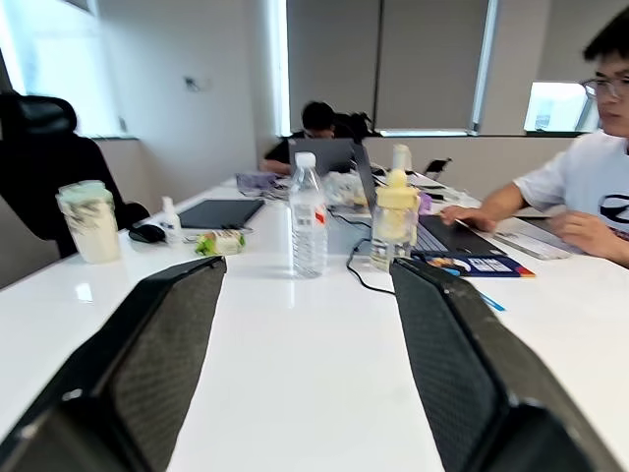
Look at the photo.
Query: In this photo, does pixel (335, 414) lie less than 20 cm from the point the shot was taken from? Answer yes or no.
Result: no
Query: In this photo, does pixel (423, 389) lie less than 3.2 cm from the point the shot was taken from? Answer yes or no.
Result: no
Query: In this photo, does pixel (610, 248) lie less than 30 cm from the point the shot was taken from? Answer yes or no.
Result: no
Query: In this photo, does pixel (43, 278) lie less than 20 cm from the point the shot was taken from? Answer yes or no.
Result: no
Query: In this photo, does pixel (315, 342) lie less than 20 cm from the point the shot was taken from? Answer yes or no.
Result: no
Query: In this photo, does pixel (461, 253) lie less than 30 cm from the point the shot was taken from? Answer yes or no.
Result: no
